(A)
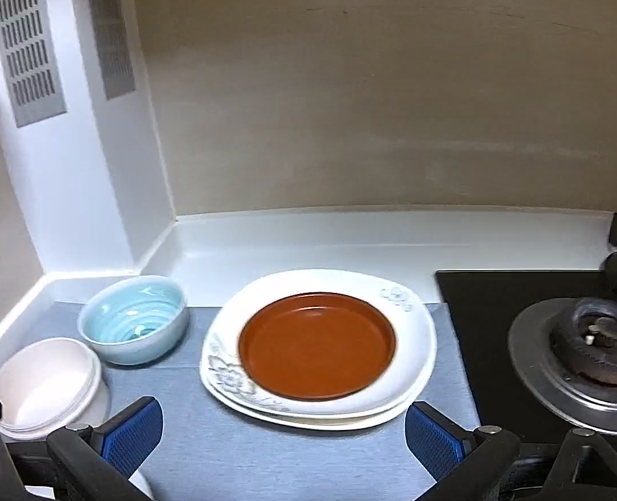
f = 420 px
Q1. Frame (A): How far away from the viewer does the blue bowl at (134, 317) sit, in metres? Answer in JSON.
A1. {"result_m": 0.457}

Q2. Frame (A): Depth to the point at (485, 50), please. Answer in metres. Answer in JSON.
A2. {"result_m": 0.470}

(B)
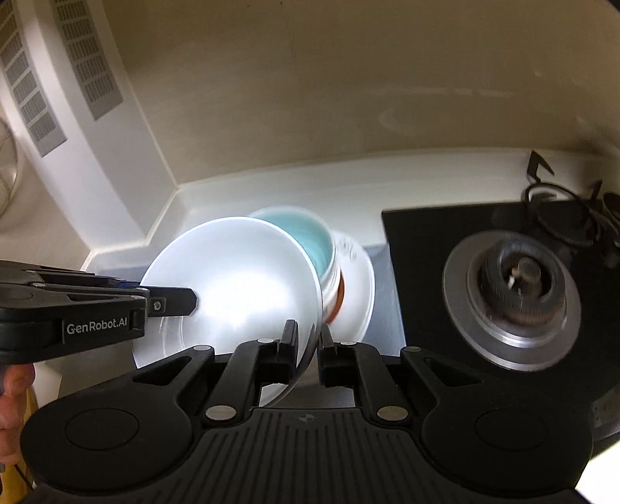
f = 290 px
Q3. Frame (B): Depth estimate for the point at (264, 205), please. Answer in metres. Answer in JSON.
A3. {"result_m": 0.500}

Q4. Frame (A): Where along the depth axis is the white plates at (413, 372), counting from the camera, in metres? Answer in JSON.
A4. {"result_m": 0.338}

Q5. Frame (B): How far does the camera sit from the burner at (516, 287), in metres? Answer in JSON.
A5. {"result_m": 0.261}

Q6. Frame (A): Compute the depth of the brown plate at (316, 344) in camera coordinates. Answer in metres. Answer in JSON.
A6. {"result_m": 0.397}

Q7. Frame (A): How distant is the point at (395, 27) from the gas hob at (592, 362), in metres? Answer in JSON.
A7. {"result_m": 0.429}

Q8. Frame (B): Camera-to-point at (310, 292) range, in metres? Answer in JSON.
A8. {"result_m": 0.136}

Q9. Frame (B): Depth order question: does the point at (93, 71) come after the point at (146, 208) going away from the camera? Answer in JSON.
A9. {"result": false}

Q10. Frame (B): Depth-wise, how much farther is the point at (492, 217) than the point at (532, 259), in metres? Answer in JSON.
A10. {"result_m": 0.109}

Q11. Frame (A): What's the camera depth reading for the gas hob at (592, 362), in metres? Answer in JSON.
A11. {"result_m": 0.314}

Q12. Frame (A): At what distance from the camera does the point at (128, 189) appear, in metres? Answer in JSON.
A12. {"result_m": 0.478}

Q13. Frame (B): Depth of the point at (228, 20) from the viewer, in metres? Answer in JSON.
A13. {"result_m": 0.300}

